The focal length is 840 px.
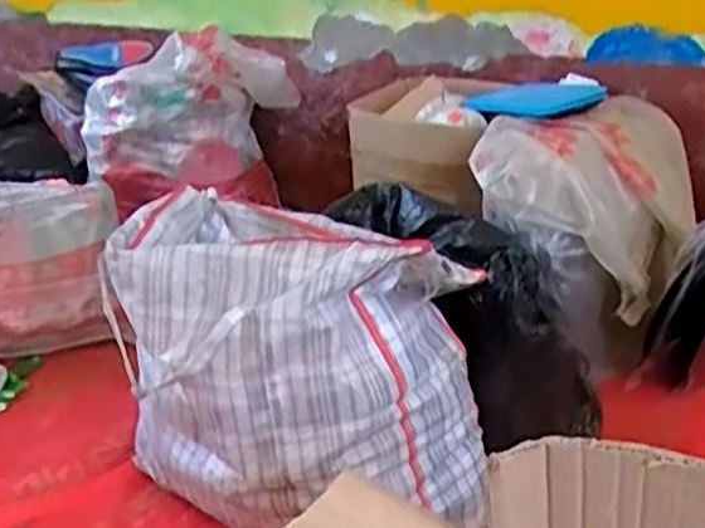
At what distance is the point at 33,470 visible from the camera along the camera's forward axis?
1329 mm

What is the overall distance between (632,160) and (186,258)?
942 millimetres

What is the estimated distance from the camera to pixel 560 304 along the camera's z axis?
1.510 metres

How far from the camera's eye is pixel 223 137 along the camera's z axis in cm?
191.6

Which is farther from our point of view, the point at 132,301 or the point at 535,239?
the point at 535,239

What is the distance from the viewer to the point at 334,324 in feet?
3.126

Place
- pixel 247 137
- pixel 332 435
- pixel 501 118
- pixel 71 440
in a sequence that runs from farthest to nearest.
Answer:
pixel 247 137
pixel 501 118
pixel 71 440
pixel 332 435

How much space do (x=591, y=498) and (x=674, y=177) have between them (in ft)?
3.670

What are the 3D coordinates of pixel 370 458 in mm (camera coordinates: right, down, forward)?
(22, 236, 1016)

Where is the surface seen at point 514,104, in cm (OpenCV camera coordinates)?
(32.4, -31.9, 167.2)

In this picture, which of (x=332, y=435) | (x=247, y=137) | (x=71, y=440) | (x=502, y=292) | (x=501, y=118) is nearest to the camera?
(x=332, y=435)

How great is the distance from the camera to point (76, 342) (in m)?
1.695

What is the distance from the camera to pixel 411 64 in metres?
1.965

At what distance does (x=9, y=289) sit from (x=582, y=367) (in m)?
1.172

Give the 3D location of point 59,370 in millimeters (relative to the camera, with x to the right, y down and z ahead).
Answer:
(-577, 210, 1659)

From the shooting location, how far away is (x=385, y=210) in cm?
155.4

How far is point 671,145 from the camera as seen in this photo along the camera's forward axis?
1.601m

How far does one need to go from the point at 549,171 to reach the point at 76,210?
99.6cm

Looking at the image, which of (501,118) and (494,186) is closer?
(494,186)

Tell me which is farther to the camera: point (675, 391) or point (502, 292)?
point (675, 391)

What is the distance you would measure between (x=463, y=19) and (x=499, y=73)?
0.482ft

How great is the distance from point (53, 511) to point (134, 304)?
1.542ft

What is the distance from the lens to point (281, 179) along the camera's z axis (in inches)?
93.55
